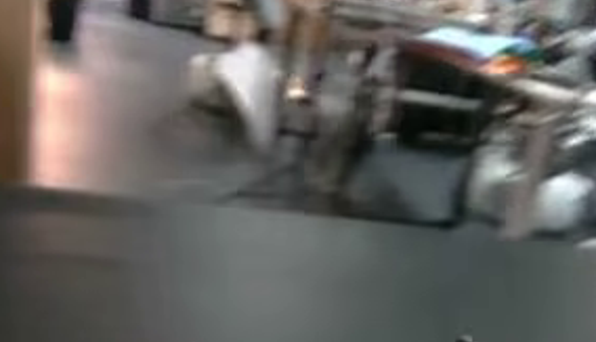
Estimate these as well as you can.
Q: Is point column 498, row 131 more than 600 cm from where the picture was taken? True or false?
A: False.
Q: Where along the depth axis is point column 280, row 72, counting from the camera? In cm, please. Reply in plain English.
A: Point column 280, row 72 appears at a camera distance of 403.5 cm.
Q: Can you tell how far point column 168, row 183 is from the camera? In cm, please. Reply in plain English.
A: Point column 168, row 183 has a depth from the camera of 284.2 cm.
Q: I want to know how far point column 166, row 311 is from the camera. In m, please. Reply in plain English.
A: Point column 166, row 311 appears at a camera distance of 0.464 m.
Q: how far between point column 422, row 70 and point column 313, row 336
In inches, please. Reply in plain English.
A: In the real scene, point column 422, row 70 and point column 313, row 336 are separated by 149.8 in, point to point.
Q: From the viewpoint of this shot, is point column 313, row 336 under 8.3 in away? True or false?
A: False.
